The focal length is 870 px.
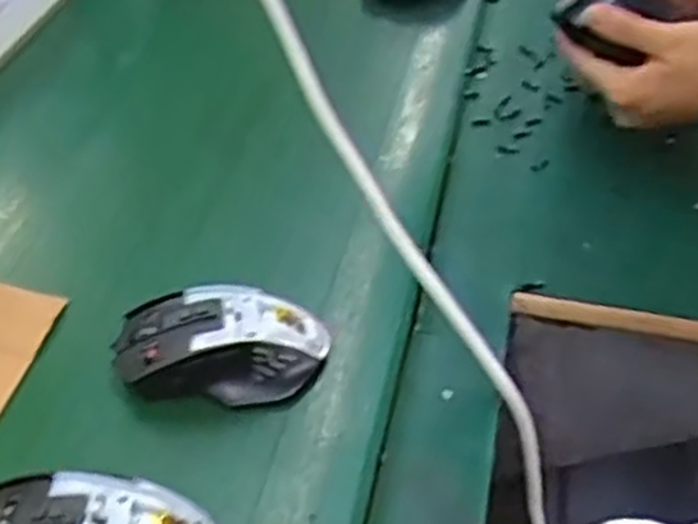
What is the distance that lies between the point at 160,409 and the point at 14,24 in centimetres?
79.1

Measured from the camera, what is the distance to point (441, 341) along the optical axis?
496mm

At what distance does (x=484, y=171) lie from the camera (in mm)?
634

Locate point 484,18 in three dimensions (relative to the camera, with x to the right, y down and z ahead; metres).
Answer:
(0.118, -0.217, 0.833)

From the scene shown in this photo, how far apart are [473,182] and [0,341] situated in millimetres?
331

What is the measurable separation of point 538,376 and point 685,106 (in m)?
0.193

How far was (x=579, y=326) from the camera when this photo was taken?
54.2cm

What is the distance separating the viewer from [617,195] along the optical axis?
2.045ft

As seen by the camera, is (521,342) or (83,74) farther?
(83,74)

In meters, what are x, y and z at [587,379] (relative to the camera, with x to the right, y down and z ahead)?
(0.148, 0.076, 0.572)

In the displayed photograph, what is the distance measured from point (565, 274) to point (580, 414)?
0.339ft

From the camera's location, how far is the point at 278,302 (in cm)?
49.3

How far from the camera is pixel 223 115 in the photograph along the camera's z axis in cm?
113.1

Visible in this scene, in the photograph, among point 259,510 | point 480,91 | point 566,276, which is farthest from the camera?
point 480,91

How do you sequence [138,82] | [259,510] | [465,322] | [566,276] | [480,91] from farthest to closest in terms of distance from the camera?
[138,82] > [480,91] > [566,276] > [465,322] > [259,510]

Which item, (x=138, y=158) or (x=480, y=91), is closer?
(x=480, y=91)

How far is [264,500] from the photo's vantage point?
0.416m

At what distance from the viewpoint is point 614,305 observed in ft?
1.731

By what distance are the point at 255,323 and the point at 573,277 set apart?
7.97 inches

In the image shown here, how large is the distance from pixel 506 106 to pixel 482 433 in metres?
0.331

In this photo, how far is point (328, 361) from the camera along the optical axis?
0.488m

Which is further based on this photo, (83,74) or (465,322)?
(83,74)

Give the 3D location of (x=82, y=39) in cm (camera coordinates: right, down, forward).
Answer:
(-33.4, -27.9, 108.1)
